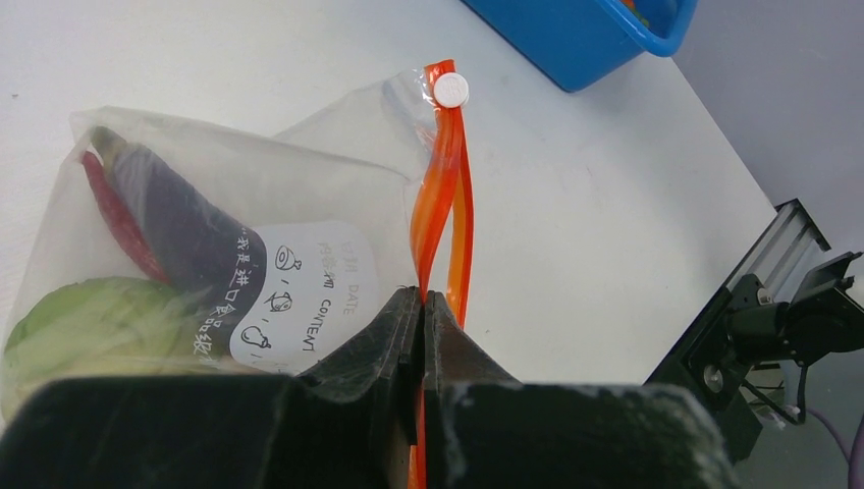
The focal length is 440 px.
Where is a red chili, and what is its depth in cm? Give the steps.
Pixel: (118, 218)
Endpoints: (82, 157), (152, 279)
Size in pixels = √((152 - 82)² + (279 - 157)²) = 141 px
Real size ≈ 9.8 cm
Distance = focal length · real size / size in pixels = 440 · 9.8 / 141 = 30.6 cm
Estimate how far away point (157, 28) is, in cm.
34.9
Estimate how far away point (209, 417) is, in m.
0.032
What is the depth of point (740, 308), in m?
0.522
